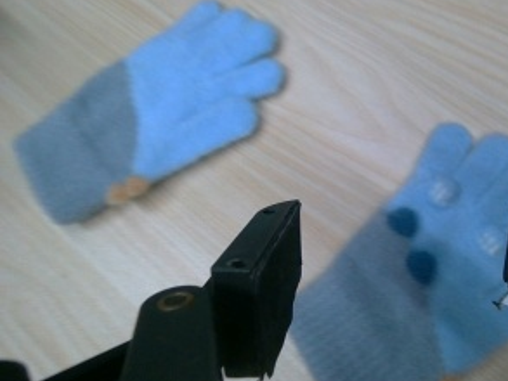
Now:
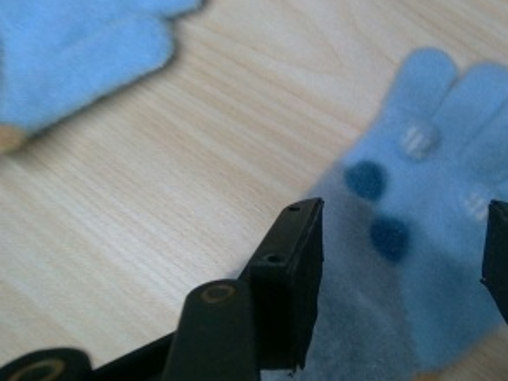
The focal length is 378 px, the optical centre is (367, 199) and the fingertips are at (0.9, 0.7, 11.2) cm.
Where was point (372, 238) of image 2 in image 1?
[408, 266]
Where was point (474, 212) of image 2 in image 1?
[486, 247]
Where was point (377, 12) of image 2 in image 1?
[410, 96]
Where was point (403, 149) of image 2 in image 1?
[431, 199]
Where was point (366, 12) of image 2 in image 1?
[402, 96]
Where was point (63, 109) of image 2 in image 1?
[175, 166]
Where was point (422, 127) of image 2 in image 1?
[446, 182]
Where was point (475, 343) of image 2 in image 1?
[490, 353]
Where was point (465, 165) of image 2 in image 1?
[480, 212]
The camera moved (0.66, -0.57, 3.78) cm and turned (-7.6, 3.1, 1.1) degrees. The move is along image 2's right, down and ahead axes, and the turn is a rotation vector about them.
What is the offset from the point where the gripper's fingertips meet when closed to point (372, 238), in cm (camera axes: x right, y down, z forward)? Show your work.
Match in image 1: (408, 266)
Lens distortion: small
Without the rotation = (408, 266) rotated by (7.6, -3.1, -1.1) degrees = (388, 214)
Disparity in y = 214 - 238 = -24 px
Pixels from centre = 214 - 199 = 15 px
Depth = (focal length * move down - pixels from centre * move ahead) / disparity = (378 * (-0.57) - 15 * 3.78) / (-24) = (-215.46 - 56.7) / (-24) = -272.16 / (-24) = 11.3 cm
Right of the camera = (x - centre x) * depth / focal length = (372 - 367) * 11.3 / 378 = 0.1 cm
Down from the camera = (y - centre y) * depth / focal length = (238 - 199) * 11.3 / 378 = 1.2 cm
From the fingertips = (right, down, depth) - fingertips = (0.1, 1.2, 11.3) - (0.9, 0.7, 11.2) = (-0.8, 0.5, 0.1) cm
Would the fingertips close on that exact spot? yes
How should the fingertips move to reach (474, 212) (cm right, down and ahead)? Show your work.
Match in image 1: (486, 247)
Lens distortion: small
Without the rotation = (486, 247) rotated by (7.6, -3.1, -1.1) degrees = (463, 194)
Disparity in y = 194 - 212 = -18 px
Pixels from centre = 194 - 199 = -5 px
Depth = (focal length * move down - pixels from centre * move ahead) / disparity = (378 * (-0.57) - (-5) * 3.78) / (-18) = (-215.46 - (-18.9)) / (-18) = -196.56 / (-18) = 10.9 cm
Right of the camera = (x - centre x) * depth / focal length = (474 - 367) * 10.9 / 378 = 3.1 cm
Down from the camera = (y - centre y) * depth / focal length = (212 - 199) * 10.9 / 378 = 0.4 cm
From the fingertips = (right, down, depth) - fingertips = (3.1, 0.4, 10.9) - (0.9, 0.7, 11.2) = (2.2, -0.3, -0.3) cm
Would the fingertips close on that exact spot? maybe
